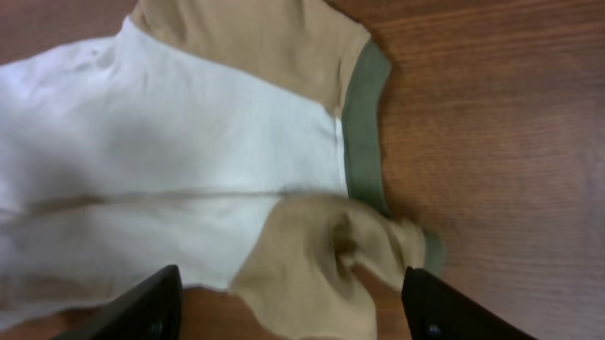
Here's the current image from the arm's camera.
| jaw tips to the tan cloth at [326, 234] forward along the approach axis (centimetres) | 5.0 |
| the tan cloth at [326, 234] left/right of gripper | right |
